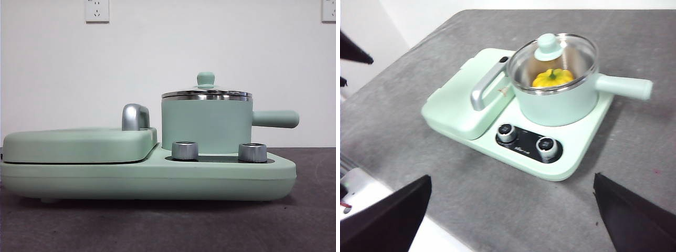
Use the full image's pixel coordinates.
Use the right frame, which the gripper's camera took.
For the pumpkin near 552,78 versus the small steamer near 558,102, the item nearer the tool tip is the small steamer.
